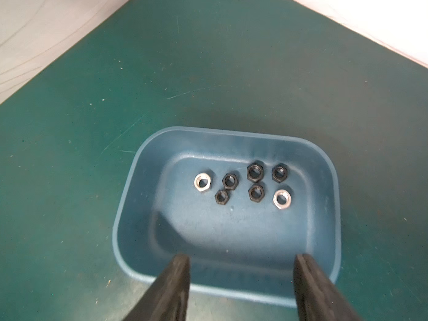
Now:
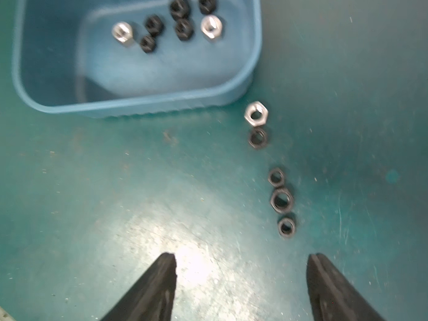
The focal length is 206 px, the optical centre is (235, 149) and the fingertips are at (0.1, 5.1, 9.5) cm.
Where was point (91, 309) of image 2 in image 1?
out of view
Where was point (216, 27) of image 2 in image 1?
[287, 201]
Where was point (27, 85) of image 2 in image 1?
[119, 236]
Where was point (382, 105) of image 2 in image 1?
out of view
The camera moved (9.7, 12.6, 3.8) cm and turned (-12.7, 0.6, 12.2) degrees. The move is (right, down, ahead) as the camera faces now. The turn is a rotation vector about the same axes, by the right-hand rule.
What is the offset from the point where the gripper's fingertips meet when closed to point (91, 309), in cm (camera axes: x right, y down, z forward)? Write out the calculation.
Match in image 1: out of view, so can't triangulate
Depth ~ 23.0 cm
Right of the camera ~ -16.1 cm
Down from the camera ~ 16.7 cm
From the fingertips = (right, down, depth) - fingertips = (-16.1, 16.7, 23.0) - (0.1, 5.1, 9.5) = (-16.2, 11.6, 13.5) cm
Between the fingers? no
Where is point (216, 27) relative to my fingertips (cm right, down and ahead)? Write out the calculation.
Match in image 1: (287, 201)
Lens distortion: small, but non-square pixels can throw off triangulation
Depth ~ 25.9 cm
Right of the camera ~ -2.3 cm
Down from the camera ~ -14.3 cm
From the fingertips = (right, down, depth) - fingertips = (-2.3, -14.3, 25.9) - (0.1, 5.1, 9.5) = (-2.4, -19.4, 16.4) cm
Between the fingers? no
